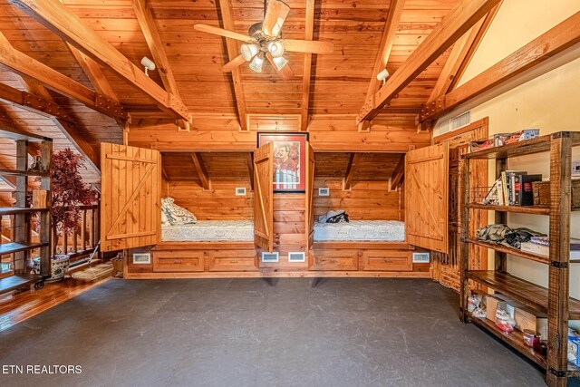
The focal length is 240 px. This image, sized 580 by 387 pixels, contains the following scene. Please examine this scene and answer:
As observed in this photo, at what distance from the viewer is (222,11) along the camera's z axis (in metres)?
2.57

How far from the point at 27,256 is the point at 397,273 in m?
5.25

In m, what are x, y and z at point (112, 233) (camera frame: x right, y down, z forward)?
(-2.40, 0.54, 3.28)

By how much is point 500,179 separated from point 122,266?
4973mm

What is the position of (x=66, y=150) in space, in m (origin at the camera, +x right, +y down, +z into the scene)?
(-3.34, -0.64, 3.62)

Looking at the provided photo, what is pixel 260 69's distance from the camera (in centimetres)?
246

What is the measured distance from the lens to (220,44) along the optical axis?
121 inches

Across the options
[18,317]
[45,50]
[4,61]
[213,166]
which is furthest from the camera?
[213,166]

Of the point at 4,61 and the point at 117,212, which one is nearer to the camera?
the point at 4,61

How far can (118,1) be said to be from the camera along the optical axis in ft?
8.77

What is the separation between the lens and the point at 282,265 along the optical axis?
3.80 meters

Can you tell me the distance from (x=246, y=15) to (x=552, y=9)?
2862 mm

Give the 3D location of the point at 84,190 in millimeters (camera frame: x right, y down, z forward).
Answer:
(-3201, -42, 3777)

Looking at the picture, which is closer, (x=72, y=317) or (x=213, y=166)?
(x=72, y=317)

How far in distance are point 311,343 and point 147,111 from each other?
395cm

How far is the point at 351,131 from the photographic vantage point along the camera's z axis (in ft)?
12.8

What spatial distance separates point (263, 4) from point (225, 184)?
304cm

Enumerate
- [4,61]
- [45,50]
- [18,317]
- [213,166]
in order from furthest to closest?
[213,166], [45,50], [18,317], [4,61]

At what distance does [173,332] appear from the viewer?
2.28 meters

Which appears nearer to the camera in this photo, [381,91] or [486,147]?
[486,147]

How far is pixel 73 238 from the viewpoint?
4.12m

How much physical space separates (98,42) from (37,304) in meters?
2.94

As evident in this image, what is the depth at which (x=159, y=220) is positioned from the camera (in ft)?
12.3
